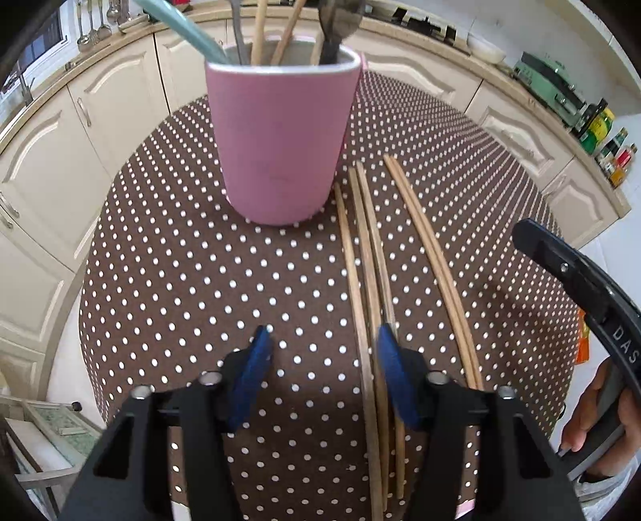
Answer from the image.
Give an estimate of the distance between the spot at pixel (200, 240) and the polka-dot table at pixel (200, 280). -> 0.029 m
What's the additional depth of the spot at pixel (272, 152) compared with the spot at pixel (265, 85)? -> 0.034 m
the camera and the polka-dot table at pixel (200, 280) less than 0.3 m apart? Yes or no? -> Yes
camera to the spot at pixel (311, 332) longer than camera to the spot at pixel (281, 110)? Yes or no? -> Yes
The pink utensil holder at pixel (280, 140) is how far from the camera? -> 0.103 m
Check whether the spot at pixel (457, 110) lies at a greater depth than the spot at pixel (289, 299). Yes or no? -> Yes
